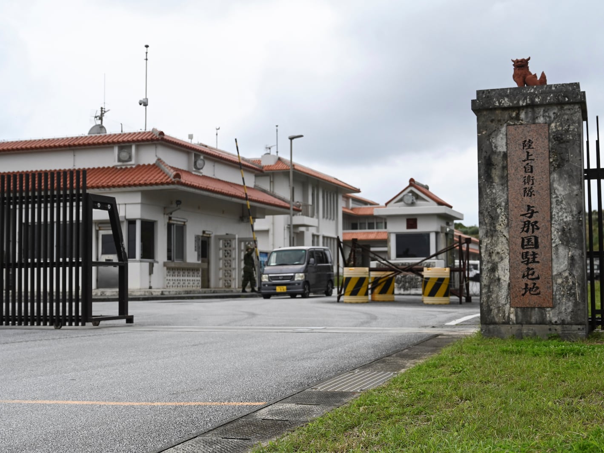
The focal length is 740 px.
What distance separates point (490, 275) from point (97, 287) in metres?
23.5

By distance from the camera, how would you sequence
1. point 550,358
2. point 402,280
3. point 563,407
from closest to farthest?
point 563,407
point 550,358
point 402,280

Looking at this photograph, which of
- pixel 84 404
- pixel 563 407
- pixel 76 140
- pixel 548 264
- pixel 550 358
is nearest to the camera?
pixel 563 407

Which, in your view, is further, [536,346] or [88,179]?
[88,179]

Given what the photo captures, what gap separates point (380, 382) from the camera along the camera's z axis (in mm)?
6488

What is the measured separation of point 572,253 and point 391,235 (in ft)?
74.0

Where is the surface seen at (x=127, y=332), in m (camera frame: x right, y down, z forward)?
(-2.95, 1.79, 12.62)

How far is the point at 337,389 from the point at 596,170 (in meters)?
4.99

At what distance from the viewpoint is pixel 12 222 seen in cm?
1459

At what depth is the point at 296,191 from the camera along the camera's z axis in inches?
1977

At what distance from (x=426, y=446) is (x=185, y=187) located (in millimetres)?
26271

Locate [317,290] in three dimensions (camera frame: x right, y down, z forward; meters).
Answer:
(0.64, 2.59, 30.02)

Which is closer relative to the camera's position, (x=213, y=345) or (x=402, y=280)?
(x=213, y=345)

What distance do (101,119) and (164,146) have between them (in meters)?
11.6

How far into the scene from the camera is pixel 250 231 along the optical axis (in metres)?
40.1

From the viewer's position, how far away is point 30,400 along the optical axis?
6104 mm

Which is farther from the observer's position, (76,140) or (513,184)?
(76,140)

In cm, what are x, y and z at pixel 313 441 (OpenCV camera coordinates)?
(7, 123, 424)

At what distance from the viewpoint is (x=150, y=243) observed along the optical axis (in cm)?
3044

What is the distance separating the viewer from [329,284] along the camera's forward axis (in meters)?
31.0

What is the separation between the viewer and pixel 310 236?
5069 centimetres

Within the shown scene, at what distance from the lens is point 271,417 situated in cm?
515

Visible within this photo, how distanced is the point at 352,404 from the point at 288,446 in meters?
1.16
